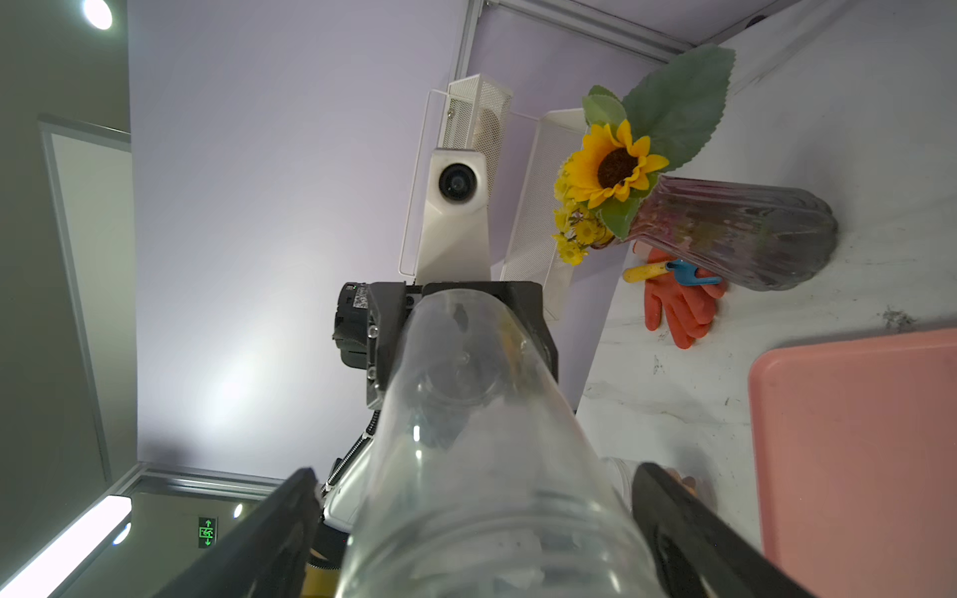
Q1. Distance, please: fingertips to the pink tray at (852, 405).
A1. ~0.376 m

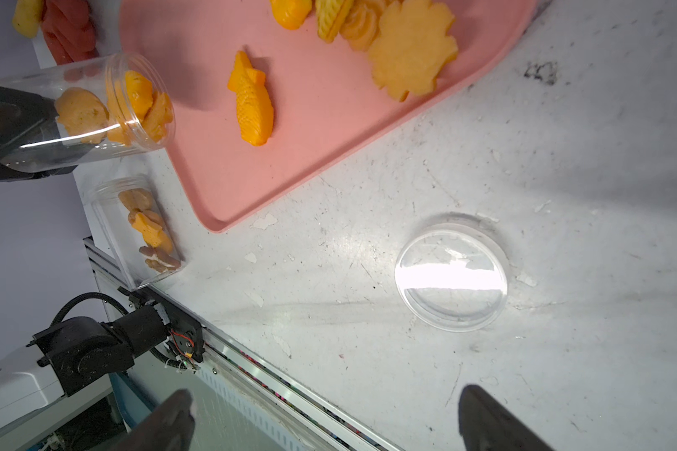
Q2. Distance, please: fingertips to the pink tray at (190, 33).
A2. ~0.287 m

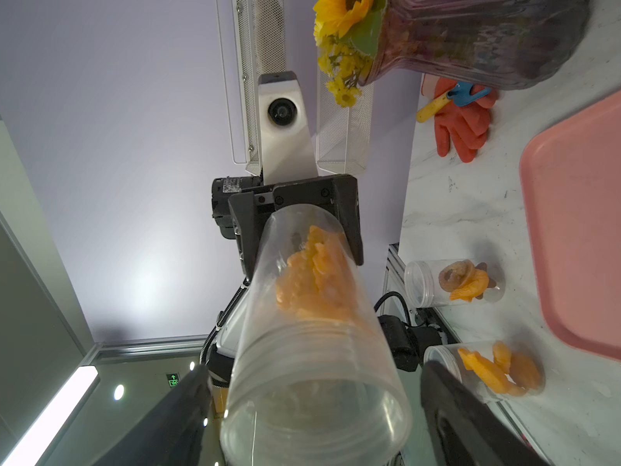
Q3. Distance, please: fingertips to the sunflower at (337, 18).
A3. ~0.278 m

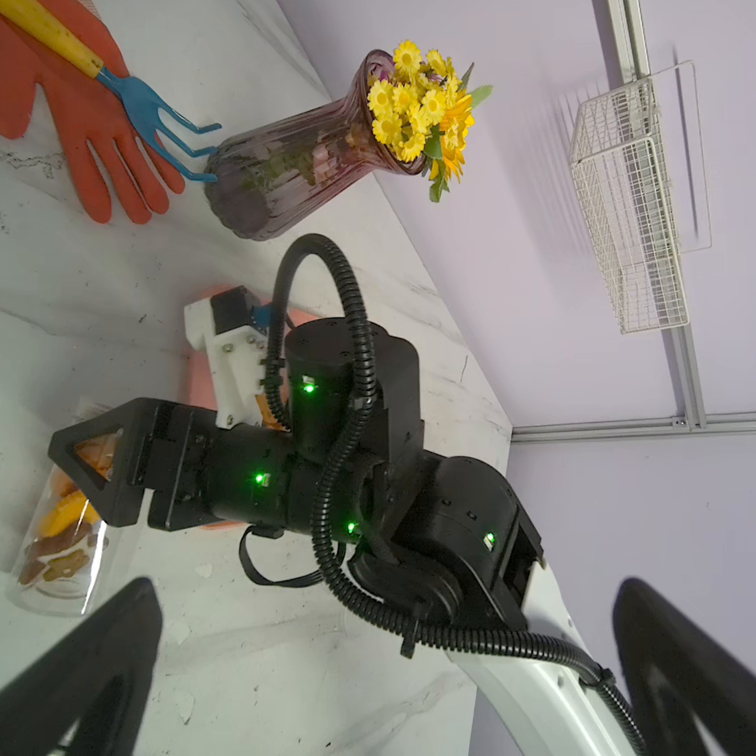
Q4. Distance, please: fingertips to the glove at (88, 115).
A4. ~0.428 m

